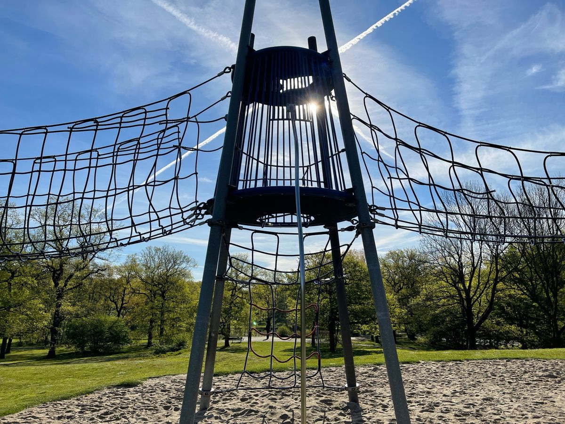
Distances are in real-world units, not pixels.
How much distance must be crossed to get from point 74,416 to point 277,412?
3.24 m

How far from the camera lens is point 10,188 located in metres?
4.33

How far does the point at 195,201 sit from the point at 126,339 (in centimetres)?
3065

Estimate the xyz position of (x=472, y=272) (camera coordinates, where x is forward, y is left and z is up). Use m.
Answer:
(24.22, -12.64, -3.98)

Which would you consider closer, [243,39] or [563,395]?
[243,39]

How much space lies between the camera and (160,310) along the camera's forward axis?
102 feet

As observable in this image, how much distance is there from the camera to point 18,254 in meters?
3.84

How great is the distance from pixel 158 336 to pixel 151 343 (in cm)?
163

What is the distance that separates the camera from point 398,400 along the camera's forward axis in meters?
3.17

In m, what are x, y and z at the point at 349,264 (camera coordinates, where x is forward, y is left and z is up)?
(22.41, -4.12, -3.22)

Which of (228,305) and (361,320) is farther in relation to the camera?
(228,305)

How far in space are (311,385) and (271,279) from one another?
36.3 metres

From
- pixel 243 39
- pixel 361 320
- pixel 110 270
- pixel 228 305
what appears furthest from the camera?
pixel 110 270

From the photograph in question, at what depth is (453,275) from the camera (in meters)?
25.3

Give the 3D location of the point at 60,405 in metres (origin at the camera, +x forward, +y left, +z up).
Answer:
(6.44, 3.91, -3.41)

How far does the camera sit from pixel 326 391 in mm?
6621

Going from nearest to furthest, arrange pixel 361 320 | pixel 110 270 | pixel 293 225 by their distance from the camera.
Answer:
1. pixel 293 225
2. pixel 361 320
3. pixel 110 270

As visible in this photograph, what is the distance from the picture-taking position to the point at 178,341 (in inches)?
1094

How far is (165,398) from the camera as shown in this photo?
6.71 meters

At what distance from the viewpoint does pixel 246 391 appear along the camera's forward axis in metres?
6.87

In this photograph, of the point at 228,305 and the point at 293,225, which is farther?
the point at 228,305

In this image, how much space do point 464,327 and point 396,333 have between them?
42.8 ft

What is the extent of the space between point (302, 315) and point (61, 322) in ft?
112
